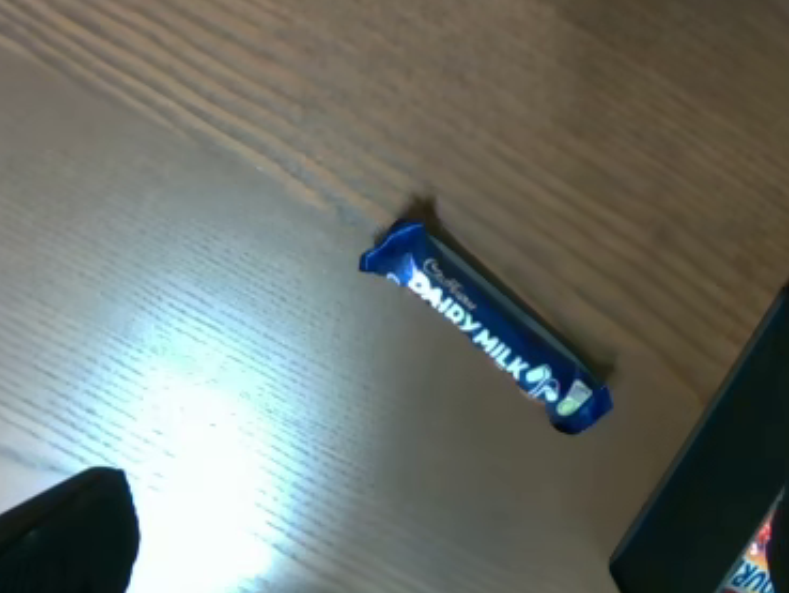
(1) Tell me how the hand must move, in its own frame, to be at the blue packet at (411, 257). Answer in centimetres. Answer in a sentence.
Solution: In the end effector's own frame, reaching the blue packet at (411, 257) takes a move of 1.7 centimeters to the left, 7.2 centimeters down and 22.8 centimeters forward.
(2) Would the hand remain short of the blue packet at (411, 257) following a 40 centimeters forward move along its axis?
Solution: no
